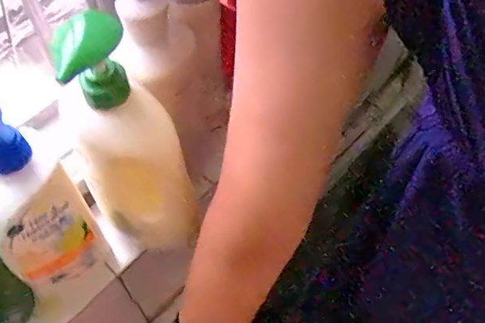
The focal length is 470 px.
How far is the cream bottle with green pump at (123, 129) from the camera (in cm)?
39.2
